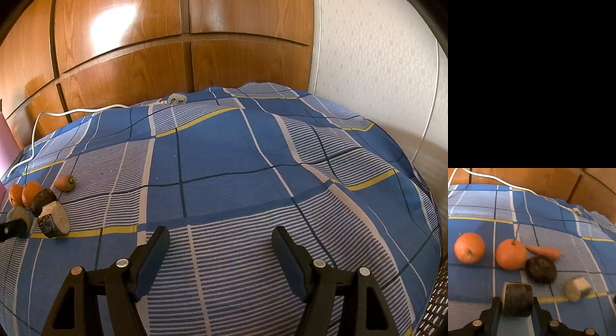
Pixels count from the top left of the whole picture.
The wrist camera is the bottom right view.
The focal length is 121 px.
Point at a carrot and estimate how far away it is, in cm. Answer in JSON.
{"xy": [545, 251], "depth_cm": 18.4}
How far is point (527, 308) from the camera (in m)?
0.106
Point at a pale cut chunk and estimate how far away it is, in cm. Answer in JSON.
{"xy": [577, 288], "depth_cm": 13.8}
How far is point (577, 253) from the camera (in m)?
0.223
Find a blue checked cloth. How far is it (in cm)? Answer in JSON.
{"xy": [457, 277], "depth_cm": 13.7}
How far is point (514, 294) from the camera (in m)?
0.109
